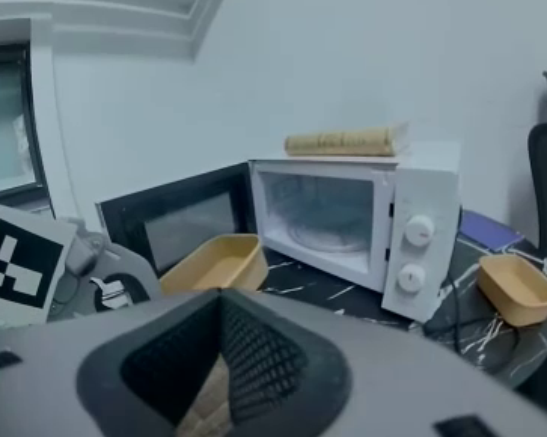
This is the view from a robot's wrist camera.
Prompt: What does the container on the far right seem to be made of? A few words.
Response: Yellowish plastic, it seems

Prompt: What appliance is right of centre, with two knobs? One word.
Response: Microwave

Prompt: Could you check which is nearer to the camera, pixel <79, 250> or pixel <288, 130>? Answer in a sentence.
Response: Pixel <79, 250> is closer to the camera.

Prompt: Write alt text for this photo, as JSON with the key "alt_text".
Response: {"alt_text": "Wrist-camera view of an open white appliance on a dark marbled surface, with yellowish containers on either side and a pale wall behind."}

Prompt: Between pixel <285, 45> and pixel <247, 83>, which is further from where the shot was taken? Answer in a sentence.
Response: I'd go with pixel <247, 83>.

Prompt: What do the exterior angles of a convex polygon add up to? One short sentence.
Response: They add up to 360 degrees, taking one at each vertex.

Prompt: How far away does the white microwave at <359, 226> sit from the point where this was shot? Answer in a sentence.
Response: Its depth is about 0.583 m.

Prompt: How far back from the lens is the marble table at <336, 294>? Answer in a sentence.
Response: It's 0.462 m away.

